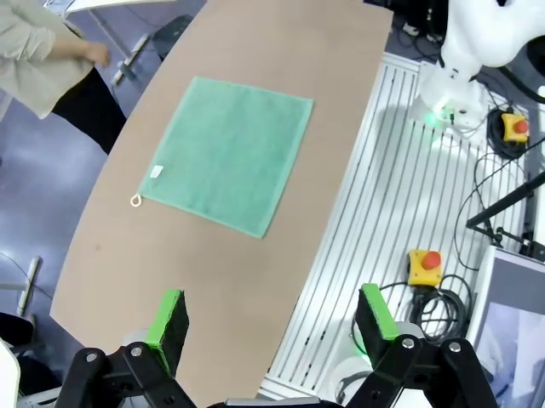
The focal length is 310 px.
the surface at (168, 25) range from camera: 149.8 cm
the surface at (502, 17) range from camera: 37.1 cm
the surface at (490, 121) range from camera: 73.2 cm
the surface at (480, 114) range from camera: 70.1 cm
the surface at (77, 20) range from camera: 230.7 cm
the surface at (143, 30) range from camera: 213.9 cm
